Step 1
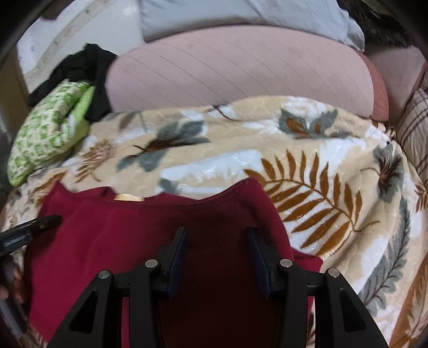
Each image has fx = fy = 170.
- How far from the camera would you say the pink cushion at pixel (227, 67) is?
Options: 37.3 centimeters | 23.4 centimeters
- 23.4 centimeters
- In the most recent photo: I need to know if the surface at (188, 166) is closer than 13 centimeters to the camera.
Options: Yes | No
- No
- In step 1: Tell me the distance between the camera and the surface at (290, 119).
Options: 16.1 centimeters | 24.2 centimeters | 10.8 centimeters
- 24.2 centimeters
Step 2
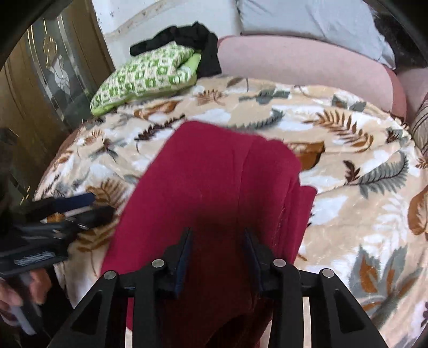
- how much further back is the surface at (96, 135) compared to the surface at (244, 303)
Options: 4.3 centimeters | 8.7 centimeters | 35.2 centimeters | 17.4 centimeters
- 35.2 centimeters
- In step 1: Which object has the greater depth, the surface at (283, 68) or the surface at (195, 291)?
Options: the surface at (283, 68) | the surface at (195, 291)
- the surface at (283, 68)
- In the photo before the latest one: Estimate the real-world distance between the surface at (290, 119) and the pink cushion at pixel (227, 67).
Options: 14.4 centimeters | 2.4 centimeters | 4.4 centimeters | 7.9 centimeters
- 14.4 centimeters
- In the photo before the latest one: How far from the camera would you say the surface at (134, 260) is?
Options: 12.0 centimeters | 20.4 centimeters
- 12.0 centimeters
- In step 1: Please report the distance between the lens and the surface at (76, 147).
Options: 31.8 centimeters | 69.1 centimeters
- 31.8 centimeters
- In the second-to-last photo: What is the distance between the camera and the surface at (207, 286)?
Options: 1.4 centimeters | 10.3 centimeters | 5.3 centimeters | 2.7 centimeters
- 10.3 centimeters
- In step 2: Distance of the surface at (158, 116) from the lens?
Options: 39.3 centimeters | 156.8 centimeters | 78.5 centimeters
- 39.3 centimeters
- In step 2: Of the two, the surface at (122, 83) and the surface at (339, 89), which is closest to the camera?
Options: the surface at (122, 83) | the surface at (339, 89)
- the surface at (339, 89)
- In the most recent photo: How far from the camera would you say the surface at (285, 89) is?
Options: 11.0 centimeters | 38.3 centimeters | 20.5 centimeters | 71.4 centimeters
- 38.3 centimeters
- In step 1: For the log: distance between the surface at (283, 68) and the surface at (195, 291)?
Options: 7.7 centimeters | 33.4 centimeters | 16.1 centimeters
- 33.4 centimeters
